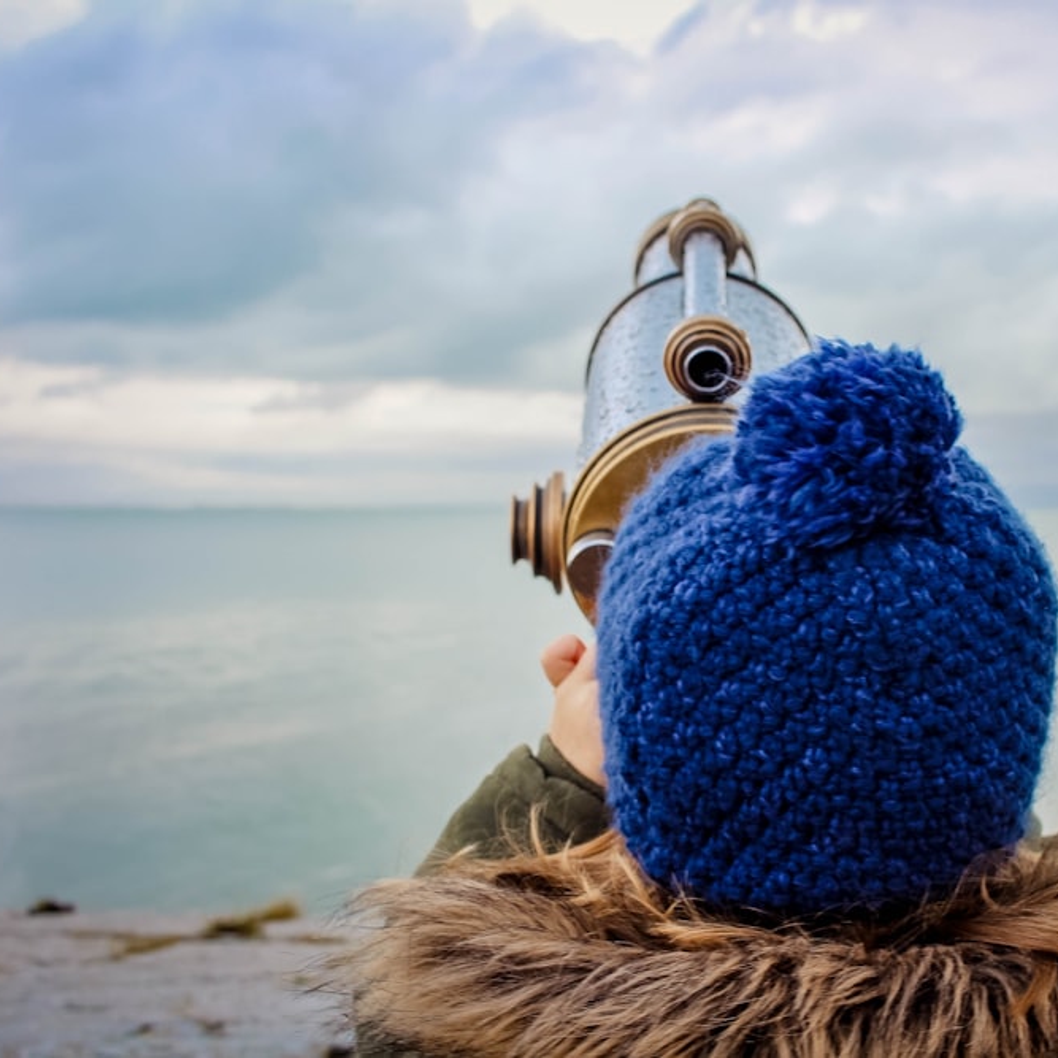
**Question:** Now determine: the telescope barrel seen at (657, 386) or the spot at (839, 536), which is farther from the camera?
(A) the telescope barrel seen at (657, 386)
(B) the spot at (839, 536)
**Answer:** (A)

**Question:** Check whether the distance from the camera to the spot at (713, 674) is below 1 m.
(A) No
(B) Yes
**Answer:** (B)

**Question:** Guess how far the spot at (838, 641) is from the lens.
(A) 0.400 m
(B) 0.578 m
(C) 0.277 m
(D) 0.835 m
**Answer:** (B)

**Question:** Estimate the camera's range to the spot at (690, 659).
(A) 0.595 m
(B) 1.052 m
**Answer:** (A)

